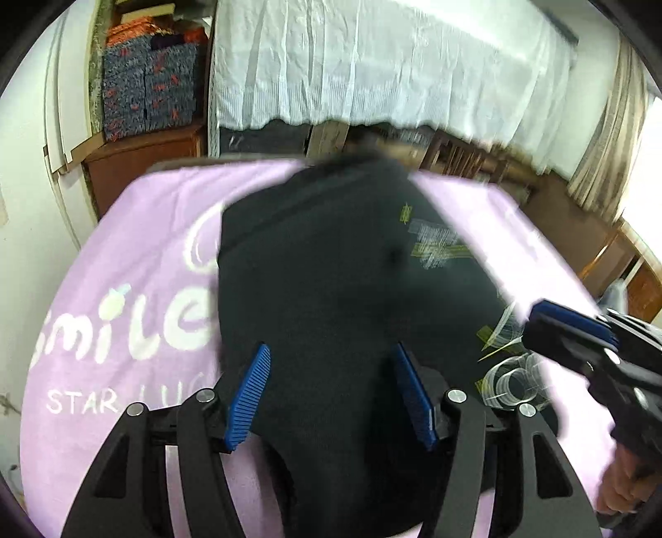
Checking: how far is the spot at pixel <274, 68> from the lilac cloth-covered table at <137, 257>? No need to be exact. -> 822 mm
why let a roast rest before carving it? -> so it keeps its juices
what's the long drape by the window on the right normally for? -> blocking light, giving privacy
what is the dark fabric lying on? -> a lilac cloth with white lettering
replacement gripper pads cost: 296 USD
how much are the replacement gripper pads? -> The replacement gripper pads cost 296 USD.
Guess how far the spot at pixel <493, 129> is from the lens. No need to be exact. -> 917 mm
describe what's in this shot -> Two black grippers, one with a hand behind it, are around a dark piece of fabric on a lilac printed cloth, with cluttered shelves and wooden furniture behind.
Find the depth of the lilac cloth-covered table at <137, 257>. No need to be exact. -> 213 mm
